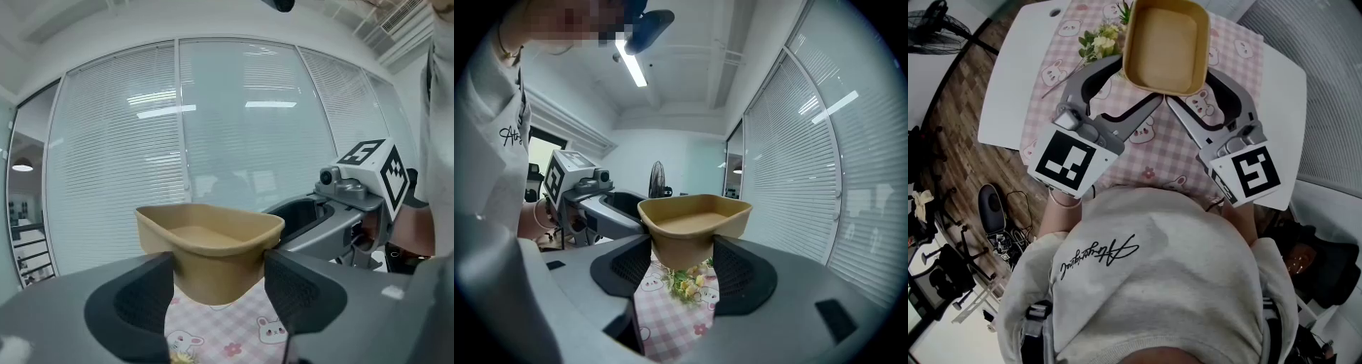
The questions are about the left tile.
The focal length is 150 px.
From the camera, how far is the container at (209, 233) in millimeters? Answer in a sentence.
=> It's 158 millimetres away.
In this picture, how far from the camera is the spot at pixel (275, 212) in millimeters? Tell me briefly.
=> Looks like 188 millimetres.
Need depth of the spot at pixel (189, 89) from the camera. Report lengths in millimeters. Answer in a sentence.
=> It's about 835 millimetres away.
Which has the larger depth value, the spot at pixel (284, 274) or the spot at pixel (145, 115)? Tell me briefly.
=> The spot at pixel (145, 115), by depth.
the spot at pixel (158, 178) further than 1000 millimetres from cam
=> no
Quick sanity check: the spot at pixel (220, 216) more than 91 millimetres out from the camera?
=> yes
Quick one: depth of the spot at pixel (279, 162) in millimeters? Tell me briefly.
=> 873 millimetres.
